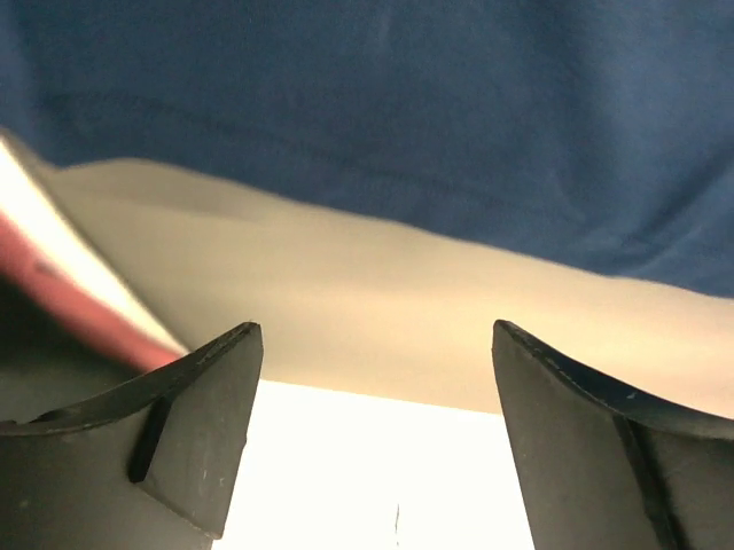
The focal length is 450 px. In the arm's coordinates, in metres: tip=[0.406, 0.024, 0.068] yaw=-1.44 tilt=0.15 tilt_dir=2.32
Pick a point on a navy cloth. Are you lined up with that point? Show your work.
Navy cloth: at (559, 131)
Spot straight below the gripper: (391, 221)
Error right in the picture: about 0.050 m
Error up in the picture: about 0.048 m
Picture right, in the arm's axes = (cos(yaw), sin(yaw)) = (cos(-1.44), sin(-1.44)) = (0.130, -0.991)
Picture up, in the arm's axes = (-sin(yaw), cos(yaw)) = (0.991, 0.130)
Move = error right * picture right + error up * picture up = 0.050 * (0.130, -0.991) + 0.048 * (0.991, 0.130) = (0.054, -0.043) m
Target = tip + move = (0.406, 0.024) + (0.054, -0.043) = (0.460, -0.019) m
Distance to move = sqrt(0.054^2 + (-0.043)^2) = 0.069 m
Lined up (within 0.02 m)? 0.069 >= 0.02, so no
